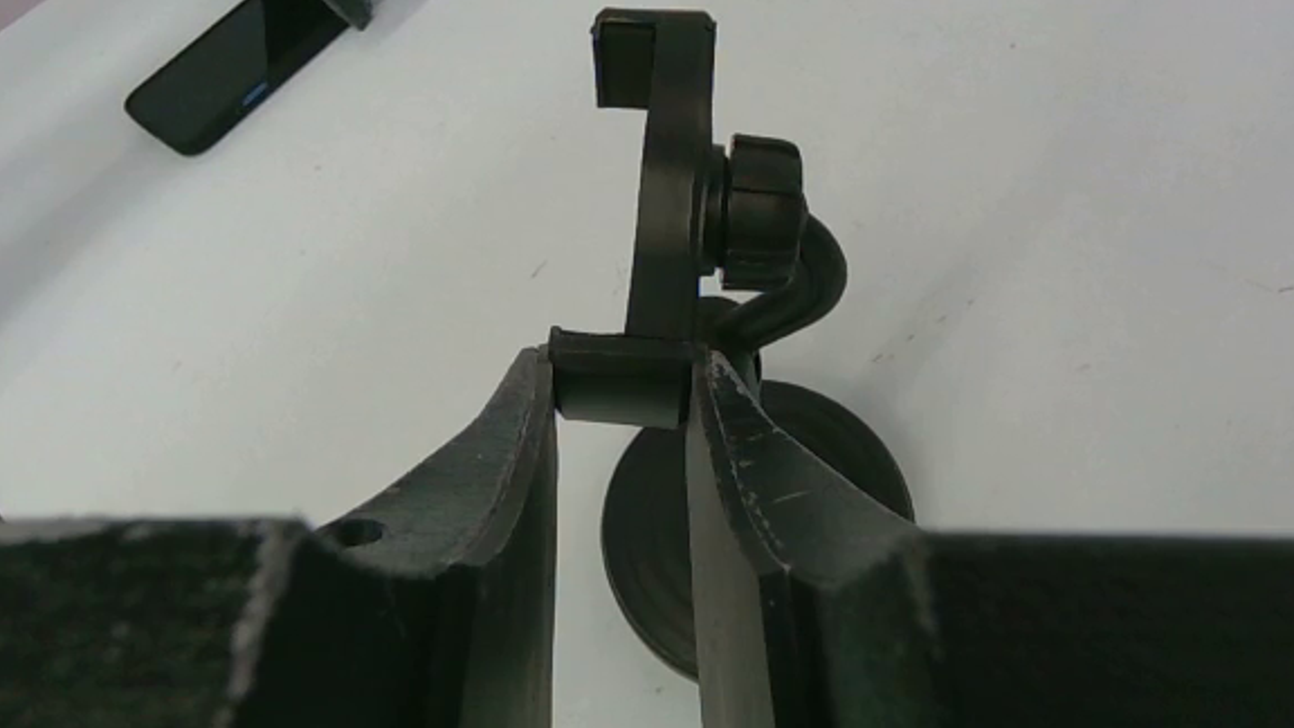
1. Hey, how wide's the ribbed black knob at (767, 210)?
Roughly 0.015 m
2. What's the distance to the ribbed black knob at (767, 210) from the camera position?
Roughly 0.152 m
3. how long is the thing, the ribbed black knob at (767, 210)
Roughly 0.027 m
